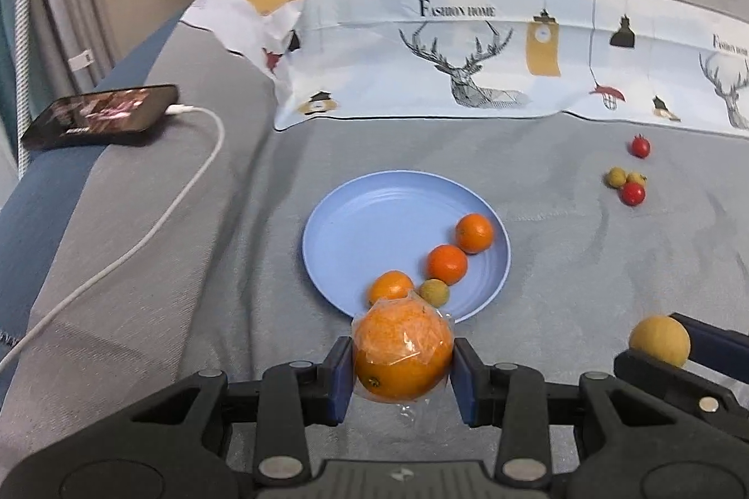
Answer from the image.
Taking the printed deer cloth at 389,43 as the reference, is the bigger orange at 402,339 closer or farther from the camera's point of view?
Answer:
closer
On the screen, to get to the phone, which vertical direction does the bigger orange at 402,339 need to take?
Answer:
up
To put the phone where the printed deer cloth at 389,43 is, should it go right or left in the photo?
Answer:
right
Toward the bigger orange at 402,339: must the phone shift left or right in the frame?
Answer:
right
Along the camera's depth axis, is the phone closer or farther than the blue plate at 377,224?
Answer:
closer
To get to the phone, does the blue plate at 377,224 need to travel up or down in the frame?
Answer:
up
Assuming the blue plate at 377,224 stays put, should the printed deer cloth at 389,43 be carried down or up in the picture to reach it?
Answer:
down
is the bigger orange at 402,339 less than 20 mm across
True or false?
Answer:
false
